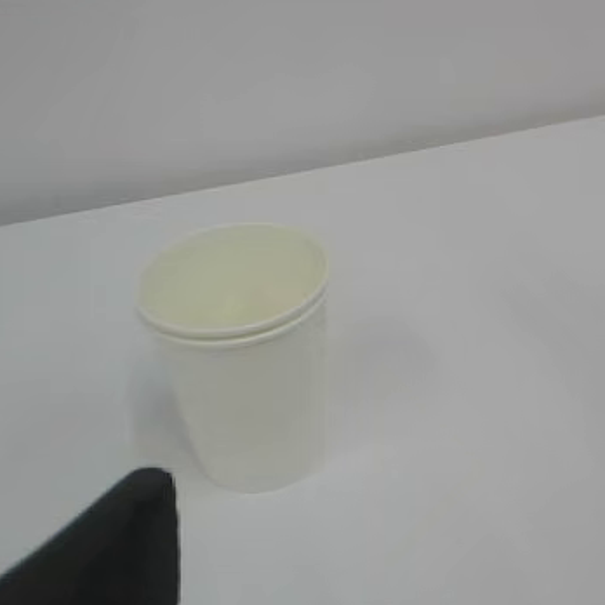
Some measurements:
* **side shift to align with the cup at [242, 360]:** Left by 52 millimeters
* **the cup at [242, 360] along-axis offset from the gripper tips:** 164 millimeters
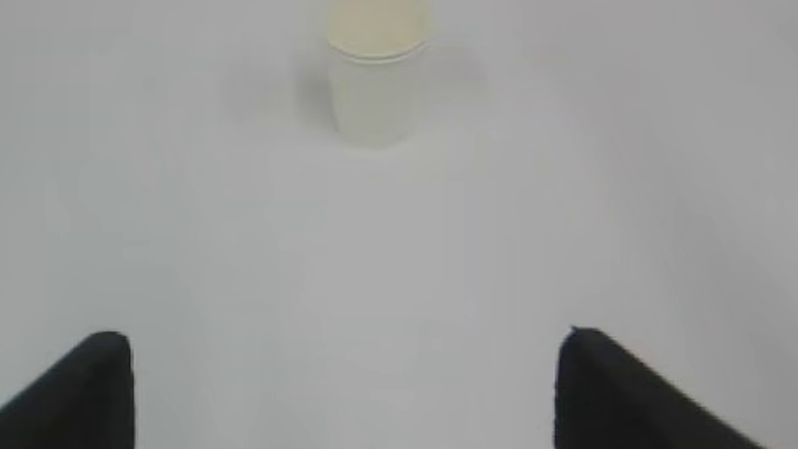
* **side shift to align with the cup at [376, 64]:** Right by 22 millimeters
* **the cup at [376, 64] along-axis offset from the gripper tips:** 364 millimeters
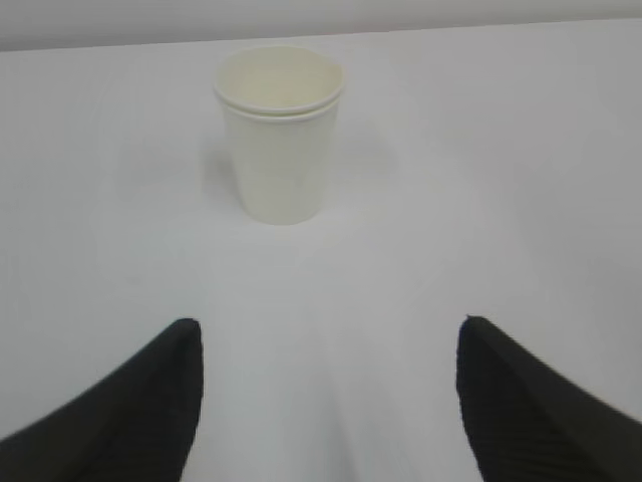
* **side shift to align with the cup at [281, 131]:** Left by 24 millimeters
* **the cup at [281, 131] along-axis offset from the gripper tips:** 151 millimeters
